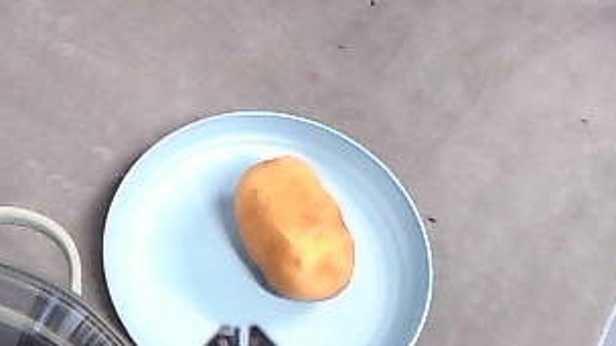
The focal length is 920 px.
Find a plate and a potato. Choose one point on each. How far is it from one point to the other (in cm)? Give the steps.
Plate: pixel (181, 280), depth: about 55.0 cm
Potato: pixel (298, 241), depth: about 51.7 cm
Gap across the image: about 7.3 cm
Depth gap = 55.0 - 51.7 = 3.3 cm
Straight-line distance = sqrt(gap across the image^2 + depth gap^2) = sqrt(7.3^2 + 3.3^2) = 8.0 cm
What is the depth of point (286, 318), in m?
0.55
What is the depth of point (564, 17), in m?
0.71
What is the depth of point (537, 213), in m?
0.61
